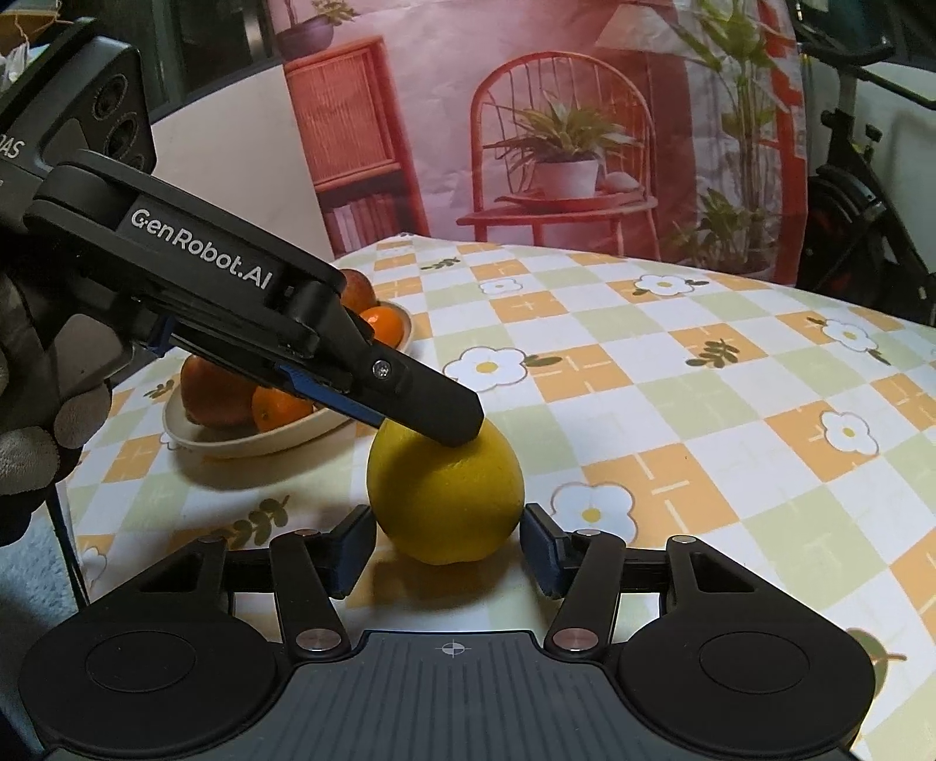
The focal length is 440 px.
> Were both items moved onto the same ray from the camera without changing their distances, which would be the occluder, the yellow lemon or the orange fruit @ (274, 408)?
The yellow lemon.
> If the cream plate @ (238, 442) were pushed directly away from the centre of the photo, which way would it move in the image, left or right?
Left.
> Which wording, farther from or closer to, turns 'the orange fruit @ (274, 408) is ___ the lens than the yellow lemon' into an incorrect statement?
Closer to.
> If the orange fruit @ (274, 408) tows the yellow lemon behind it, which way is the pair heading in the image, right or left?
Left.
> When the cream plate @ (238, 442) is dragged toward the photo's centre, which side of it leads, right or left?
Right.
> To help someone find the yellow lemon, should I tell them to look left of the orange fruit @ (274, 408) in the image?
No.
